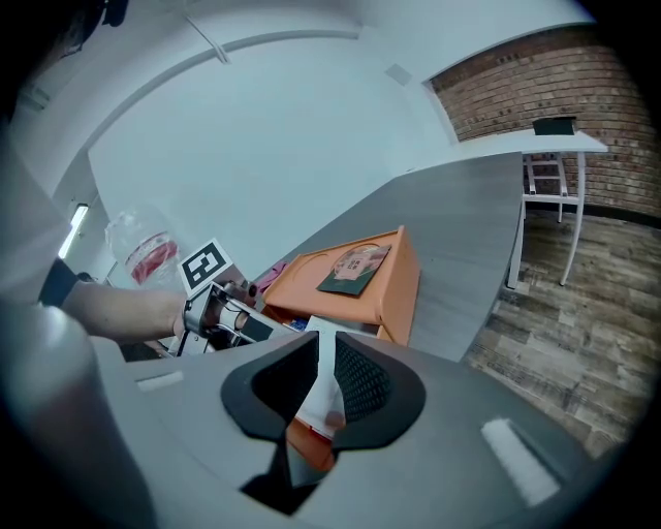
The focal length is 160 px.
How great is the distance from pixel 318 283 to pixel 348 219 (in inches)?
20.58

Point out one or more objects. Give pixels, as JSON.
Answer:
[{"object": "white packet", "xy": [321, 387]}]

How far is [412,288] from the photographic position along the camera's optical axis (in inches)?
6.87

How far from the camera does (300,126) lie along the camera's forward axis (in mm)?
671

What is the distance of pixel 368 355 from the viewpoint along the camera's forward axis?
7.0 cm

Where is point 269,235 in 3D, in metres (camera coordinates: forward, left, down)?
(0.743, 0.300, -0.116)

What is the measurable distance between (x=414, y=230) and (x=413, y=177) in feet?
1.889

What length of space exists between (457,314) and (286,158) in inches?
33.92

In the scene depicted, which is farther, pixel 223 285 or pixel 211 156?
pixel 211 156

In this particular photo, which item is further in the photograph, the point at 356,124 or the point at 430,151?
the point at 430,151

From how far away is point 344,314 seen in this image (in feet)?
0.492

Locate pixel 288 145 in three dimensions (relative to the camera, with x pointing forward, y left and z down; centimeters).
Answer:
(67.7, 20.7, -57.2)

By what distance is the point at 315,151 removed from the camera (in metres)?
0.732

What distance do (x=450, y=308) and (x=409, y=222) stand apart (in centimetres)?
27.0

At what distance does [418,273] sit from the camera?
205 mm

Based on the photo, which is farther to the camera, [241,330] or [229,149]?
[229,149]

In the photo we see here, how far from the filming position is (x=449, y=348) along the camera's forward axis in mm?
116

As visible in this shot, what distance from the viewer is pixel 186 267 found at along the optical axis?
0.153 metres
